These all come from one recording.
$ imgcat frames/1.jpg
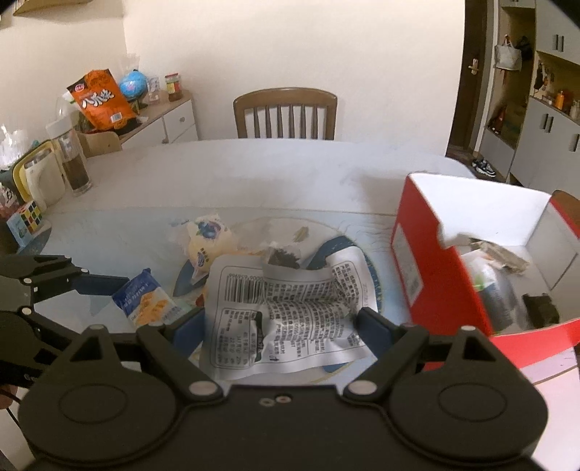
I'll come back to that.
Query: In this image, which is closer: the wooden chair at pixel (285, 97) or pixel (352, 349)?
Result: pixel (352, 349)
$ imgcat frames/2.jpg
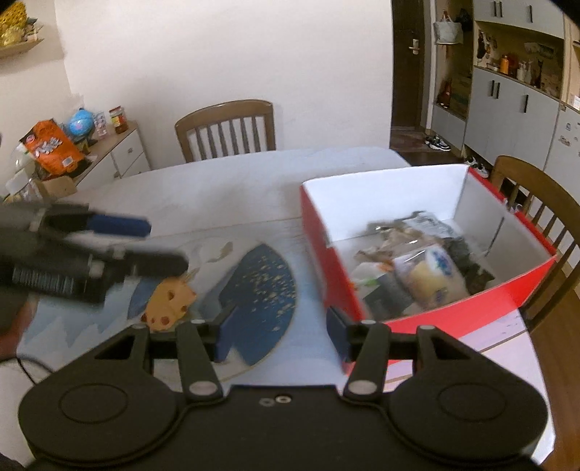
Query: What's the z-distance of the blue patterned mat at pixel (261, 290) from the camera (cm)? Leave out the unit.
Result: 35.1
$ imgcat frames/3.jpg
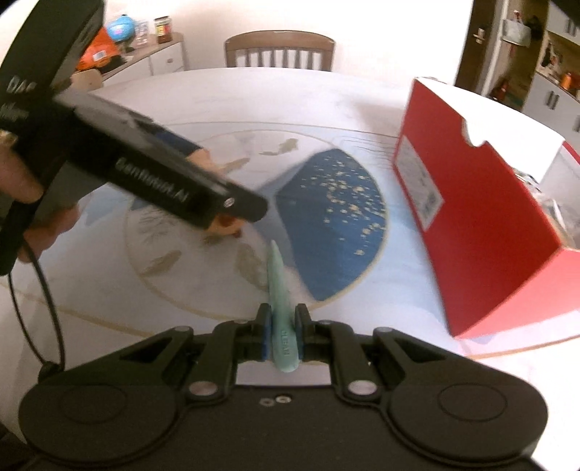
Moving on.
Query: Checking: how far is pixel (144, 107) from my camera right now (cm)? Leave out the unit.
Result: 42.4
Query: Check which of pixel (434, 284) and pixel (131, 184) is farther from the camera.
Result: pixel (434, 284)
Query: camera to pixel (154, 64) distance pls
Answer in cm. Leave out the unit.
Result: 77.3
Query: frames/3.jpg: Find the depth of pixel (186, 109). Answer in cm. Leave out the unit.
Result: 40.2
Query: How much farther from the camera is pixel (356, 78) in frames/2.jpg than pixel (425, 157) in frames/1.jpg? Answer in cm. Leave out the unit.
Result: 50.8
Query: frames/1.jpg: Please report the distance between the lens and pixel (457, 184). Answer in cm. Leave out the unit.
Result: 27.5
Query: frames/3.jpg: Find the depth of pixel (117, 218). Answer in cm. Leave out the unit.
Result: 24.8
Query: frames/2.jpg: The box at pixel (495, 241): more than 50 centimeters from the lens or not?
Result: no
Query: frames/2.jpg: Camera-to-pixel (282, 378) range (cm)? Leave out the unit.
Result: 26.1
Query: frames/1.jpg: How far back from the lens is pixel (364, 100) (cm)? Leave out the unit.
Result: 106.7
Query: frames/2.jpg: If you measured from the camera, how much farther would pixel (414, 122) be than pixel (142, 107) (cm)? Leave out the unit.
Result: 160.7
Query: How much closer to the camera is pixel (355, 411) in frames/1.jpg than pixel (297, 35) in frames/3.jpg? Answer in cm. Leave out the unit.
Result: 81.4
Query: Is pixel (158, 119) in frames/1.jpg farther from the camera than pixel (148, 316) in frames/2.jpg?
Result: yes
